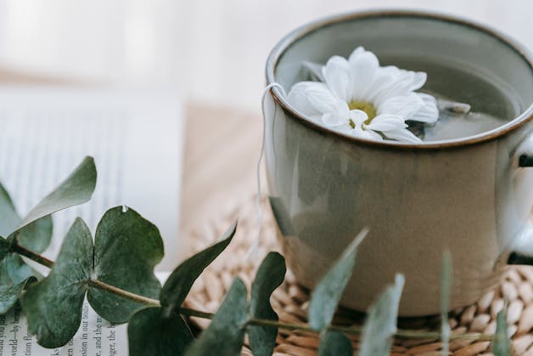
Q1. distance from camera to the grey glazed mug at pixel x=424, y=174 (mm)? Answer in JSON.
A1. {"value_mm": 461}

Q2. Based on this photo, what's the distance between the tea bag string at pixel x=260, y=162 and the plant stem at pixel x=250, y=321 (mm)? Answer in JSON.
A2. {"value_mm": 86}

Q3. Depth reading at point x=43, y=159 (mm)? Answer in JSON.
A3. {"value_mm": 598}

